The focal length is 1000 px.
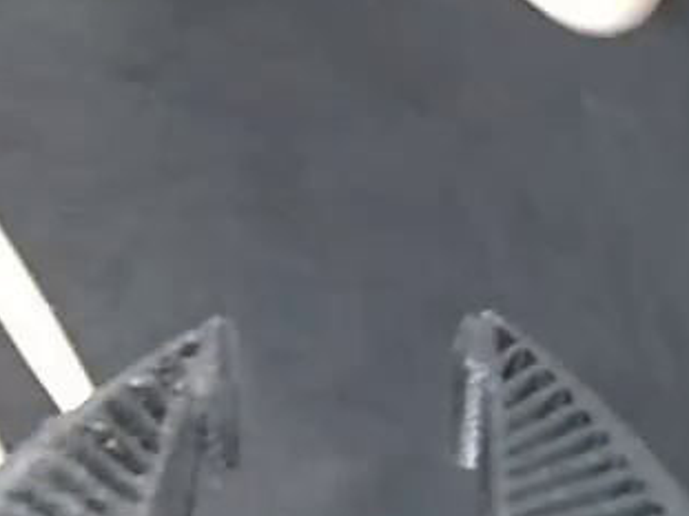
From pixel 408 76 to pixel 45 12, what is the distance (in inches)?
2.83

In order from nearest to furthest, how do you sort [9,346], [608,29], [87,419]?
[87,419], [9,346], [608,29]

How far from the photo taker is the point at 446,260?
0.652ft

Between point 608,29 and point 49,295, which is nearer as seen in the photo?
point 49,295

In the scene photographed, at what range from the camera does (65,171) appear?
182 mm

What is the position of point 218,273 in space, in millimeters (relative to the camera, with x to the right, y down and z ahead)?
(-24, 3, 187)

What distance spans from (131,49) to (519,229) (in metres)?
0.08

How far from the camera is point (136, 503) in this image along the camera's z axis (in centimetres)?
9.7

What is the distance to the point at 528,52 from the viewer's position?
8.30 inches

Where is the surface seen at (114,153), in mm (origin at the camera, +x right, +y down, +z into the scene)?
(-43, -19, 185)

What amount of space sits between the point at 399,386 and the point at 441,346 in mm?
12

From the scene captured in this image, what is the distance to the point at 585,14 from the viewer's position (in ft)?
0.71

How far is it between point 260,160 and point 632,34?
88 mm

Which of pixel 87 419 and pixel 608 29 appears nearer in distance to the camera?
pixel 87 419

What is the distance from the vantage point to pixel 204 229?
0.615ft

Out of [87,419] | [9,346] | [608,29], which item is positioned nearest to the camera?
[87,419]

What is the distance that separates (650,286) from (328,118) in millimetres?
75

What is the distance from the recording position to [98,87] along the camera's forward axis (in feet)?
0.61

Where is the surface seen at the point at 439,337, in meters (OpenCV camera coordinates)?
(0.018, 0.015, 0.196)

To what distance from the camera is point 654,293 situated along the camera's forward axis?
0.21 m

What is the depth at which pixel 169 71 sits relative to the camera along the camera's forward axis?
0.625ft

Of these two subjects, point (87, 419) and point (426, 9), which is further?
point (426, 9)
